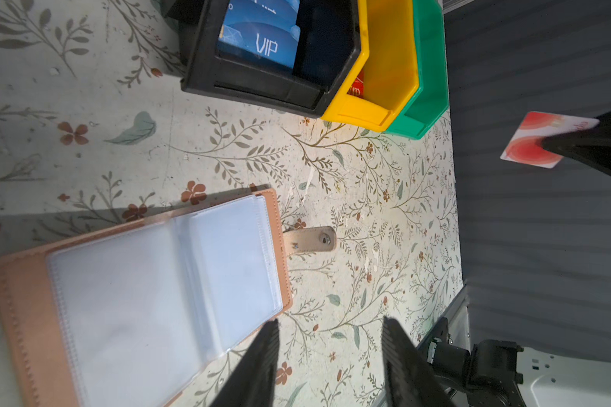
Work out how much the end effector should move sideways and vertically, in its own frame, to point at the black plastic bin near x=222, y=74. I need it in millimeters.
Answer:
Left by 65 mm; up by 73 mm.
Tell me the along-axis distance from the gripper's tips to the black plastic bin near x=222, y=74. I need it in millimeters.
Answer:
~108 mm.
